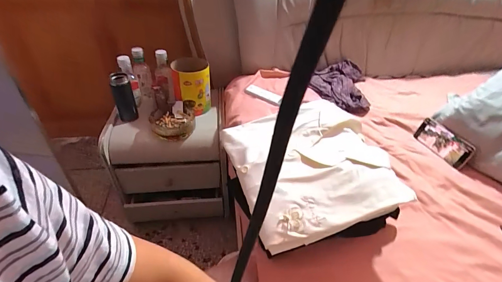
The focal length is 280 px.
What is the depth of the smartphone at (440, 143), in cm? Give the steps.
Edges: (420, 124), (469, 160)
Actual size parallel to the image plane ~ 18.2 cm
Size in pixels = sqrt((469 - 420)**2 + (160 - 124)**2) = 61 px
Depth = focal length * actual size / size in pixels = 280 * 18.2 / 61 = 83.5 cm
